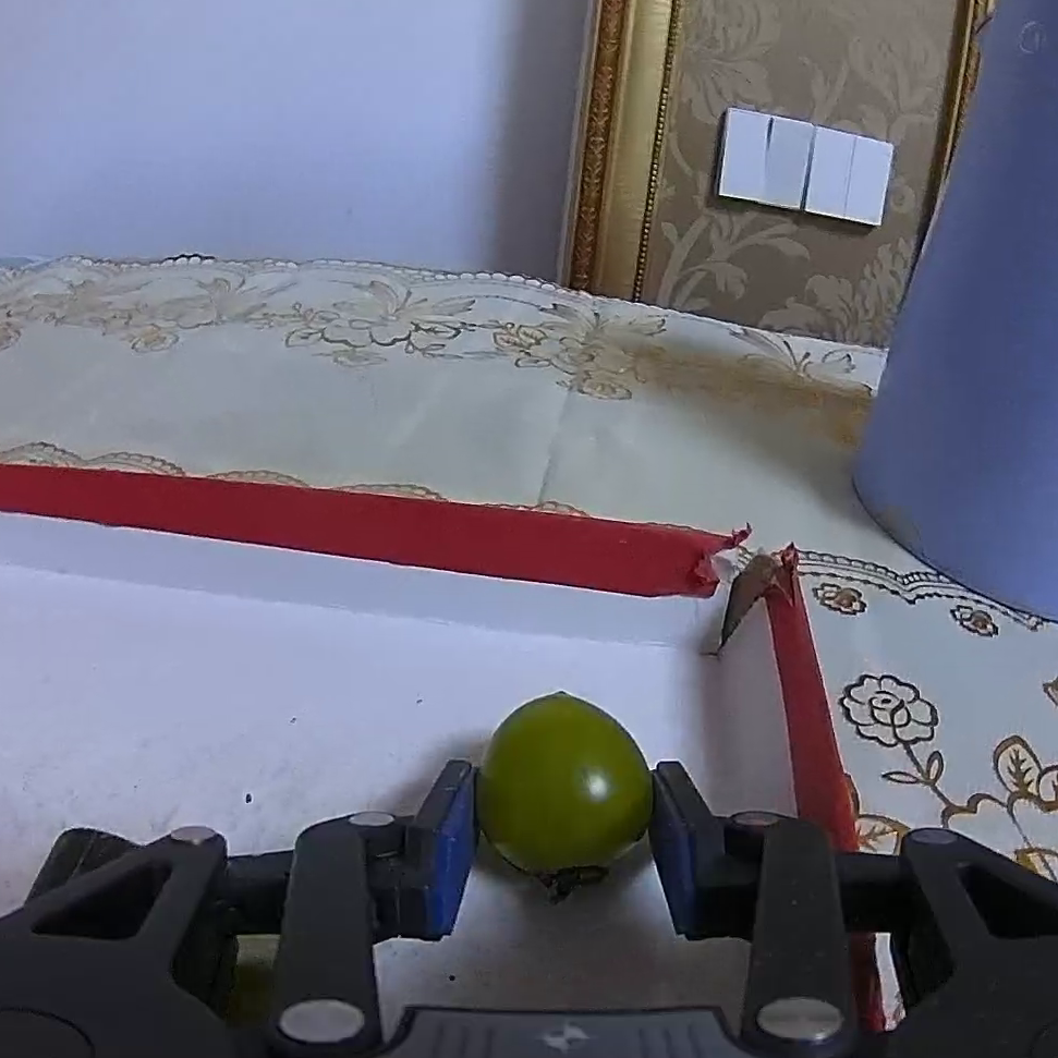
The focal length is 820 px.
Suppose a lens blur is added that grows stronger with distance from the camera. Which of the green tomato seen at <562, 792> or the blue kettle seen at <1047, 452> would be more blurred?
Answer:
The blue kettle
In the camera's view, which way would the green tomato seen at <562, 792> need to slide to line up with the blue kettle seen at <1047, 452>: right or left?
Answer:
Right
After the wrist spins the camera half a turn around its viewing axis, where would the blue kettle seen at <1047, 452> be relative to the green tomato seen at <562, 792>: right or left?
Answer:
Left
